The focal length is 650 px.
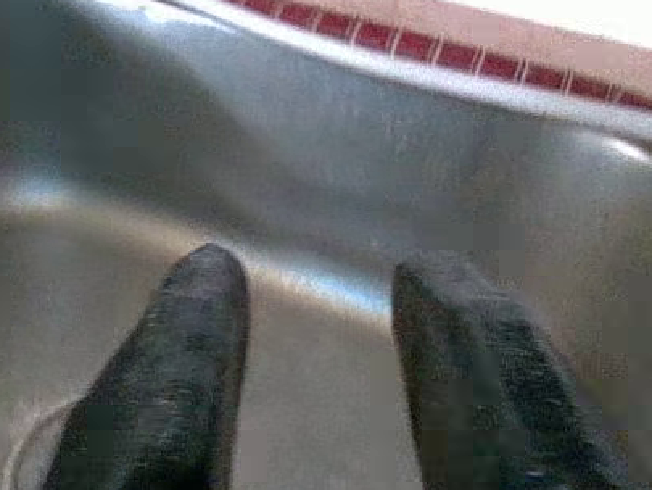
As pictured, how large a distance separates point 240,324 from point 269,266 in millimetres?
283

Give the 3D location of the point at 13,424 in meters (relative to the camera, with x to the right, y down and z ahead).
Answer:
(-0.144, 0.083, 0.285)

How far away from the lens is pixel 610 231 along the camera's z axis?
27.2 centimetres

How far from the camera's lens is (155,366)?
0.211 feet

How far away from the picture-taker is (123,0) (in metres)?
0.306

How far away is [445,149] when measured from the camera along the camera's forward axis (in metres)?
0.295

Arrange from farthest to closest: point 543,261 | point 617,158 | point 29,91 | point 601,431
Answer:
point 29,91
point 543,261
point 617,158
point 601,431

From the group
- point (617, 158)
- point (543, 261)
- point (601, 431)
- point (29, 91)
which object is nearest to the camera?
point (601, 431)

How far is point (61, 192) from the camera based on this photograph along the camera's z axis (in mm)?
374

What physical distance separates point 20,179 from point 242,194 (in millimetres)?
140

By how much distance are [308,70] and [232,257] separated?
0.219m

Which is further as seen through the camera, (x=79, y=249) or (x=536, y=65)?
(x=79, y=249)

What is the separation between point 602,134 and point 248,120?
0.158 metres

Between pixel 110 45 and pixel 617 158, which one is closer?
pixel 617 158

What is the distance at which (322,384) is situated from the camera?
1.081 feet

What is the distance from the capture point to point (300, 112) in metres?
0.308

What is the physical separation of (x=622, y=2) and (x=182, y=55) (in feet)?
0.713

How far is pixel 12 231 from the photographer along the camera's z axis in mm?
365

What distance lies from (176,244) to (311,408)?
0.124 m

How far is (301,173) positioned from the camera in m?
0.327

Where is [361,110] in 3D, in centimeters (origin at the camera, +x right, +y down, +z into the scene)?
(1.6, -6.2, 29.8)

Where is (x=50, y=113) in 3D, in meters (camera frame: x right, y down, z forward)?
(-0.155, -0.074, 0.350)
